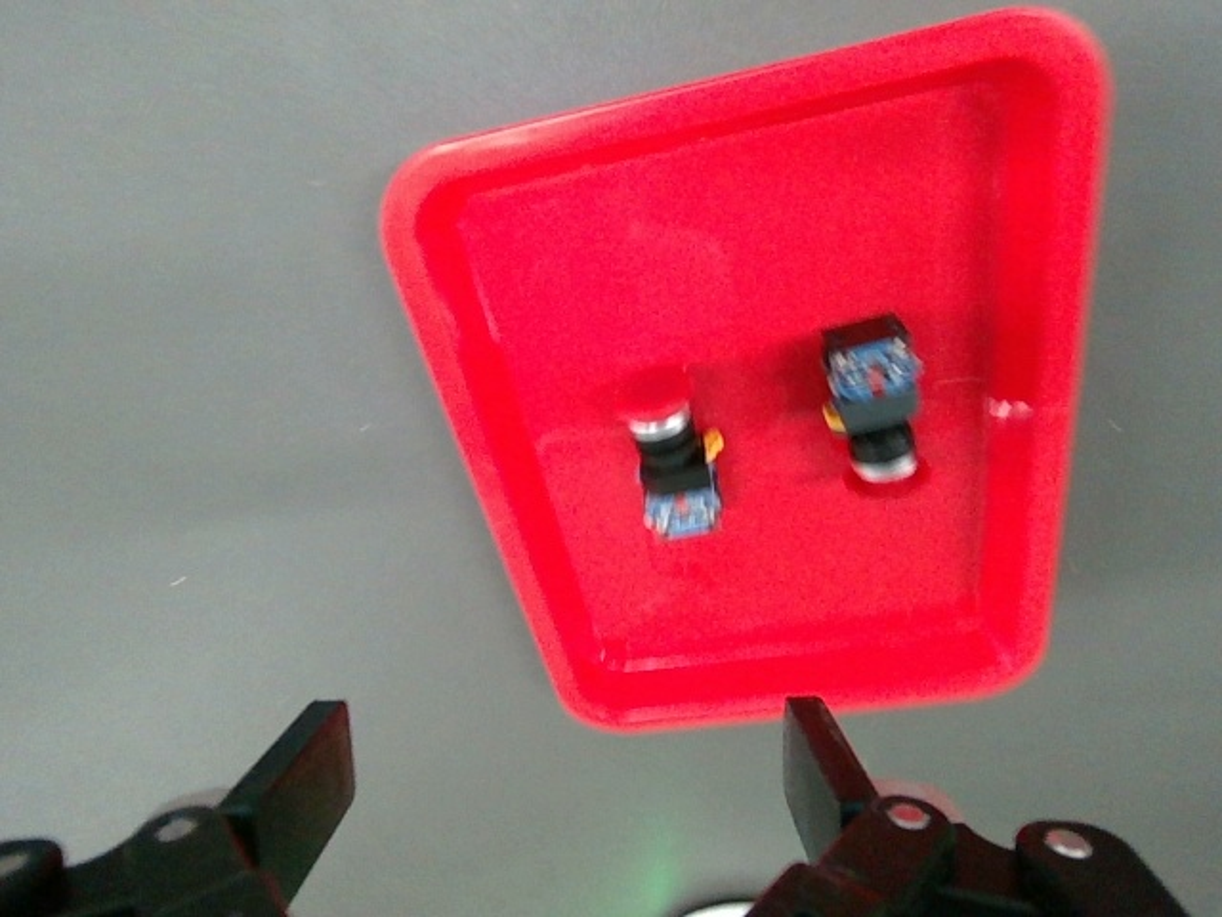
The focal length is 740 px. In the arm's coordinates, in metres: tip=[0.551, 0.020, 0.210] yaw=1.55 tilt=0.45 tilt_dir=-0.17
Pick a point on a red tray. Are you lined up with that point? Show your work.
Red tray: at (694, 228)
Spot straight below the gripper: (623, 370)
Error right in the image ~ 0.031 m
Error up in the image ~ 0.066 m
Image right, in the arm's axes = (cos(yaw), sin(yaw)) = (cos(1.55), sin(1.55)) = (0.021, 1.000)
Image up, in the arm's axes = (-sin(yaw), cos(yaw)) = (-1.000, 0.021)
Move = error right * image right + error up * image up = 0.031 * (0.021, 1.000) + 0.066 * (-1.000, 0.021) = (-0.065, 0.032) m
New position = tip + move = (0.551, 0.020) + (-0.065, 0.032) = (0.486, 0.052) m
Length of the move = sqrt((-0.065)**2 + 0.032**2) = 0.072 m
Lined up (within 0.02 m)? 0.072 >= 0.02, so no
